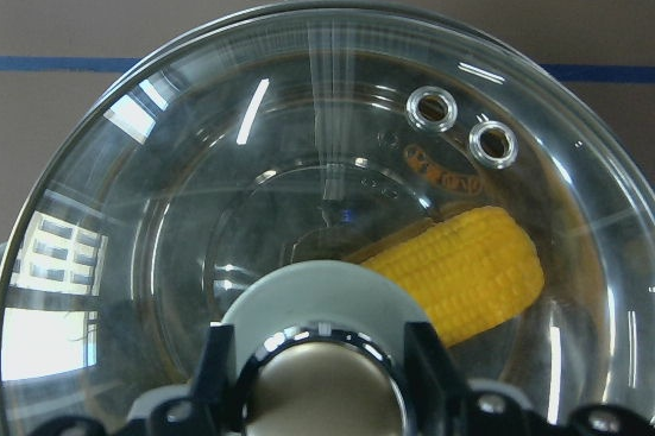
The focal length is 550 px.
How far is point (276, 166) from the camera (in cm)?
28.9
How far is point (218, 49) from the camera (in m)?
0.220
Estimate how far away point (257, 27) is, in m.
0.217
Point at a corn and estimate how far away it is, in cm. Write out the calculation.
Position in the image: (465, 264)
Edge pixels: (435, 226), (483, 332)
Size in the image = sqrt((483 - 435)^2 + (332 - 226)^2) = 116 px
Physical size ≈ 4.8 cm
Depth = focal length * physical size / size in the image = 550 * 4.8 / 116 = 22.8 cm
